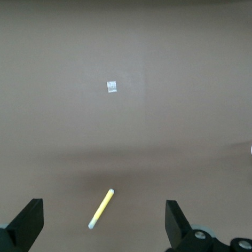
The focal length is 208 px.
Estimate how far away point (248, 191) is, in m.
0.61
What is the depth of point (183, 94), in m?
0.58
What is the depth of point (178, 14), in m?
0.56
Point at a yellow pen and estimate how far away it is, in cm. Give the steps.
Pixel: (102, 209)
Edges: (89, 228), (112, 189)
Apparent span = sqrt((112 - 89)^2 + (228 - 189)^2) = 45 px
Physical span: about 13.6 cm
Depth = focal length * physical span / apparent span = 208 * 13.6 / 45 = 62.9 cm
